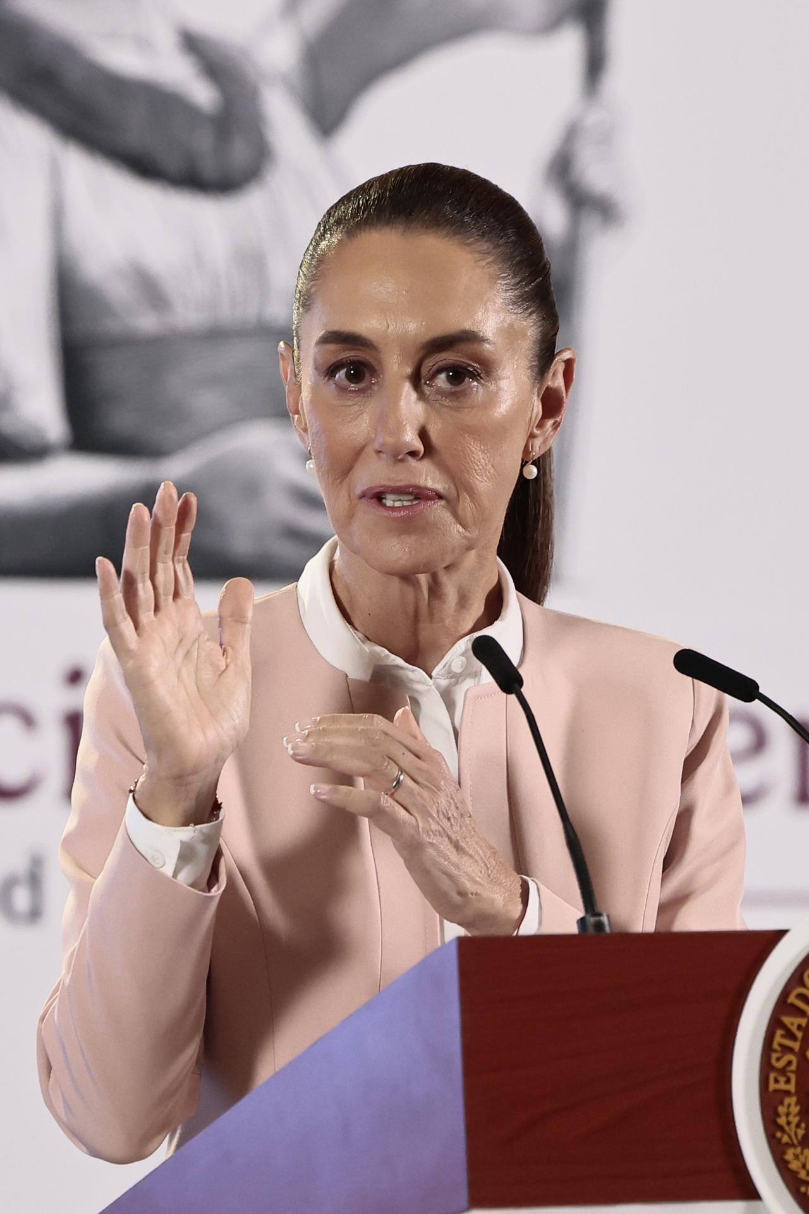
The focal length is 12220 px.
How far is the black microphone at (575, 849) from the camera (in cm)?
652.9
